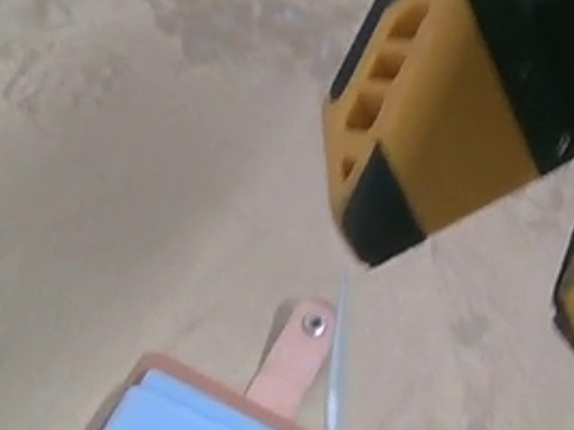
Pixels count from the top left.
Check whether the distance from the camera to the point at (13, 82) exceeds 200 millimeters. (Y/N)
Y
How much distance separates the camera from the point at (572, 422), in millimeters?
About 386 millimeters
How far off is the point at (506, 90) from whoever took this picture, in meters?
About 0.199 meters
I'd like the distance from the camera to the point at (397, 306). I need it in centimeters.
About 40.0 centimeters
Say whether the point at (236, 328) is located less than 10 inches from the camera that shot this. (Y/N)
N
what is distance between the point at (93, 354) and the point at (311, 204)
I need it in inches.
About 5.6 inches
